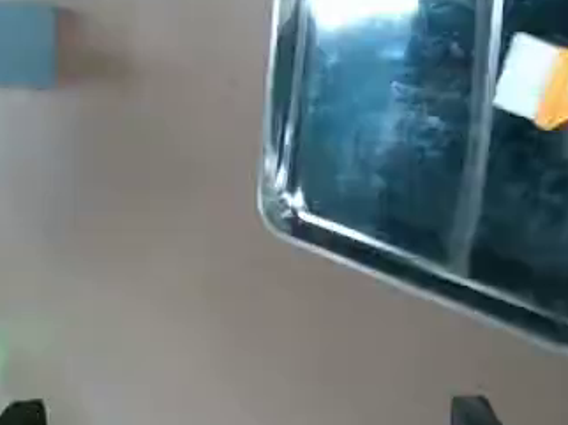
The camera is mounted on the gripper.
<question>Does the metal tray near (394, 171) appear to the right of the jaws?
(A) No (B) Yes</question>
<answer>B</answer>
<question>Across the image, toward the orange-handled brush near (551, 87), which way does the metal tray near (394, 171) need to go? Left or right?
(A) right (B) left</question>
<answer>A</answer>
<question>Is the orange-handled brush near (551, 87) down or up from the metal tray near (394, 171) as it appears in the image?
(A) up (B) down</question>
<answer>A</answer>
